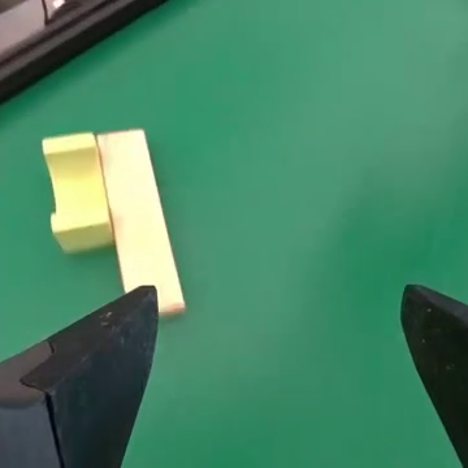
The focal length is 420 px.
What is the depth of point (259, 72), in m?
0.325
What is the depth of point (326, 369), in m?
0.235
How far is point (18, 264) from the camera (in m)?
0.237
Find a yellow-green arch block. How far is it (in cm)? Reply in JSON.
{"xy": [73, 193], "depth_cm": 24.2}
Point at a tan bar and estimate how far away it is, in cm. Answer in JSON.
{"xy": [138, 217], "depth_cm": 24.3}
